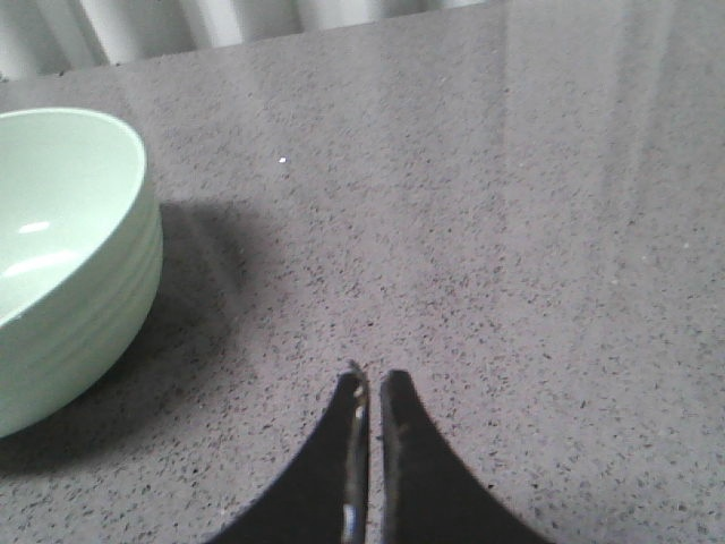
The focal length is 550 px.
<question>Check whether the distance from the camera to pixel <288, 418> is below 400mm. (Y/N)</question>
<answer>Y</answer>
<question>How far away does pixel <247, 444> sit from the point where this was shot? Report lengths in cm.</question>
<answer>25.2cm</answer>
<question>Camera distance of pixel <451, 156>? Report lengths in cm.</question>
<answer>39.5cm</answer>
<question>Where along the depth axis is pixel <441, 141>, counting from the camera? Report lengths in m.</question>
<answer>0.411m</answer>
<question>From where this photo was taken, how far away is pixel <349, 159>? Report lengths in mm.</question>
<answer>410mm</answer>
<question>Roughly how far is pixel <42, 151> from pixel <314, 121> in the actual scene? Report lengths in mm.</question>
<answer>204mm</answer>
